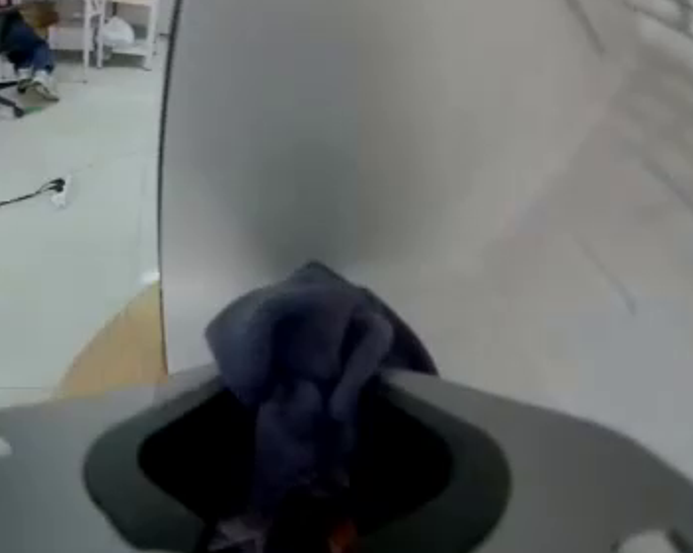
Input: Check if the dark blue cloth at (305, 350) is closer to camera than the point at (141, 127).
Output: Yep.
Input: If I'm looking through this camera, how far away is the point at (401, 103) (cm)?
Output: 8 centimeters.
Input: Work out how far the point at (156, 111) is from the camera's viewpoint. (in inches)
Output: 58 inches.
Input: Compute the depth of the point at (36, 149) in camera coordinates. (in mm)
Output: 884 millimeters.
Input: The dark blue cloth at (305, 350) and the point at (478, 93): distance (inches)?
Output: 4 inches.
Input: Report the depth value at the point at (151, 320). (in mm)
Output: 163 millimeters.
